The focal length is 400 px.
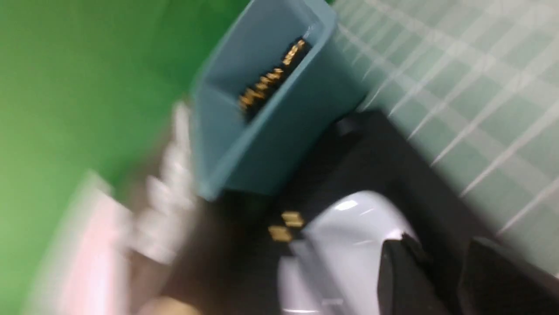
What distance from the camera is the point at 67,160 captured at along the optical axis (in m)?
0.696

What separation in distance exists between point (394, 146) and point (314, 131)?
0.425 ft

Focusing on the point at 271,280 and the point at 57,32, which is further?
the point at 57,32

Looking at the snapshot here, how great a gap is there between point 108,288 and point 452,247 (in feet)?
1.648

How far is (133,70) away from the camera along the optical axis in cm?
63.1

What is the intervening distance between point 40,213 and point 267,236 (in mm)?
520

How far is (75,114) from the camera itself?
2.143 feet

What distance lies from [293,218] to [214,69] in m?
0.307

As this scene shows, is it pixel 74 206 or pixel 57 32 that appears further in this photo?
pixel 74 206

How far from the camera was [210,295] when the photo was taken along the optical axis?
506mm

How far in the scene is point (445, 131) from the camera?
31.3 centimetres

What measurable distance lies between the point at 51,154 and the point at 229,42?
1.204ft

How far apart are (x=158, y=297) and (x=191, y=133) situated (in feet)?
0.726

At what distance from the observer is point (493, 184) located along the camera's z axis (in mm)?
262

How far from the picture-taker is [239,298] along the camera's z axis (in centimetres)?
47.3

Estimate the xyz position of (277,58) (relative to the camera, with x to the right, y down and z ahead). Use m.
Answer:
(-0.016, -0.169, 0.629)

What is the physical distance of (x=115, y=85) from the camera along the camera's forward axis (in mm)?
638

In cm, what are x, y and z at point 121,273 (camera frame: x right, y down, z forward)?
(-24.6, 16.1, 59.1)

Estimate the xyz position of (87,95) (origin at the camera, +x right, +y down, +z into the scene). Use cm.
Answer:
(-32.0, -11.2, 63.9)

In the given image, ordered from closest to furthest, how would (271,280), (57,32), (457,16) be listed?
(457,16) → (271,280) → (57,32)

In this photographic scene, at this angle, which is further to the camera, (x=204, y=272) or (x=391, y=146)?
(x=204, y=272)

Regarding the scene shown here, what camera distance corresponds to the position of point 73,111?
65.0 cm

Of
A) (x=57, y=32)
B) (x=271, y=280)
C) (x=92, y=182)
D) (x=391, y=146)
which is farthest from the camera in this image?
(x=92, y=182)
